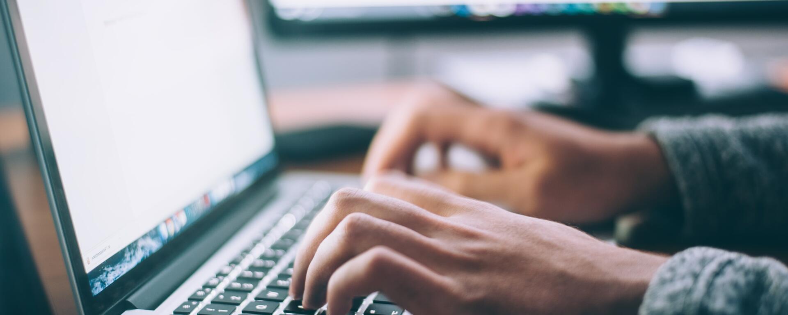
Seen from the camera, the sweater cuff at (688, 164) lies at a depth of 62.2 centimeters.
